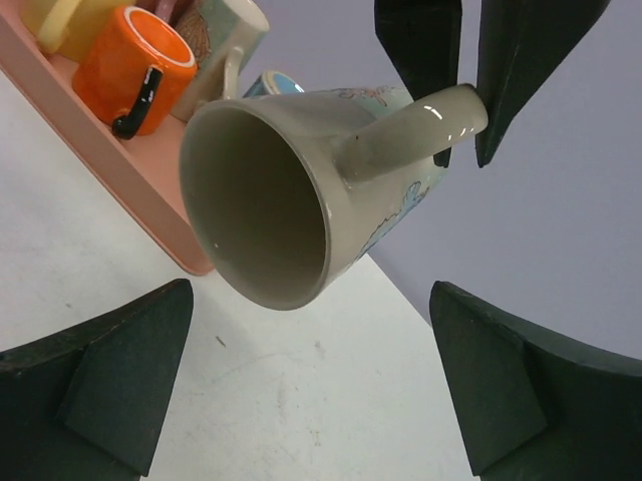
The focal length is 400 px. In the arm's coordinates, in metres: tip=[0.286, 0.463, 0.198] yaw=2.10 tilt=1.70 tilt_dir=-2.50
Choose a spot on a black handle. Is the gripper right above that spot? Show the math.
Black handle: at (125, 125)
Going straight down, the gripper lands at: (311, 288)
Gap right in the picture ~ -0.099 m
Gap up in the picture ~ 0.223 m
Picture right, in the arm's axes = (cos(yaw), sin(yaw)) = (cos(2.10), sin(2.10)) = (-0.505, 0.863)
Picture up, in the arm's axes = (-sin(yaw), cos(yaw)) = (-0.863, -0.505)
Move = gap right * picture right + gap up * picture up = -0.099 * (-0.505, 0.863) + 0.223 * (-0.863, -0.505) = (-0.142, -0.198) m
Target = tip + move = (0.286, 0.463) + (-0.142, -0.198) = (0.144, 0.265) m
Length of the move = sqrt((-0.142)**2 + (-0.198)**2) = 0.244 m
Lined up (within 0.02 m)? 0.244 >= 0.02, so no
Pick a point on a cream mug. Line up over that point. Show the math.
Cream mug: at (295, 180)
Going straight down, the gripper lands at: (311, 288)
Gap right in the picture ~ -0.005 m
Gap up in the picture ~ 0.081 m
Picture right, in the arm's axes = (cos(yaw), sin(yaw)) = (cos(2.10), sin(2.10)) = (-0.505, 0.863)
Picture up, in the arm's axes = (-sin(yaw), cos(yaw)) = (-0.863, -0.505)
Move = gap right * picture right + gap up * picture up = -0.005 * (-0.505, 0.863) + 0.081 * (-0.863, -0.505) = (-0.067, -0.045) m
Target = tip + move = (0.286, 0.463) + (-0.067, -0.045) = (0.219, 0.418) m
Length of the move = sqrt((-0.067)**2 + (-0.045)**2) = 0.081 m
Lined up before the move (within 0.02 m)? 0.081 >= 0.02, so no
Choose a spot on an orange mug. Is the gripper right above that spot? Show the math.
Orange mug: at (138, 65)
Going straight down, the gripper lands at: (311, 288)
Gap right in the picture ~ -0.117 m
Gap up in the picture ~ 0.253 m
Picture right, in the arm's axes = (cos(yaw), sin(yaw)) = (cos(2.10), sin(2.10)) = (-0.505, 0.863)
Picture up, in the arm's axes = (-sin(yaw), cos(yaw)) = (-0.863, -0.505)
Move = gap right * picture right + gap up * picture up = -0.117 * (-0.505, 0.863) + 0.253 * (-0.863, -0.505) = (-0.159, -0.229) m
Target = tip + move = (0.286, 0.463) + (-0.159, -0.229) = (0.127, 0.234) m
Length of the move = sqrt((-0.159)**2 + (-0.229)**2) = 0.279 m
Lined up (within 0.02 m)? 0.279 >= 0.02, so no
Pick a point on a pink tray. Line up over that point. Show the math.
Pink tray: at (136, 169)
Going straight down, the gripper lands at: (311, 288)
Gap right in the picture ~ -0.072 m
Gap up in the picture ~ 0.202 m
Picture right, in the arm's axes = (cos(yaw), sin(yaw)) = (cos(2.10), sin(2.10)) = (-0.505, 0.863)
Picture up, in the arm's axes = (-sin(yaw), cos(yaw)) = (-0.863, -0.505)
Move = gap right * picture right + gap up * picture up = -0.072 * (-0.505, 0.863) + 0.202 * (-0.863, -0.505) = (-0.138, -0.164) m
Target = tip + move = (0.286, 0.463) + (-0.138, -0.164) = (0.148, 0.299) m
Length of the move = sqrt((-0.138)**2 + (-0.164)**2) = 0.214 m
Lined up before the move (within 0.02 m)? 0.214 >= 0.02, so no
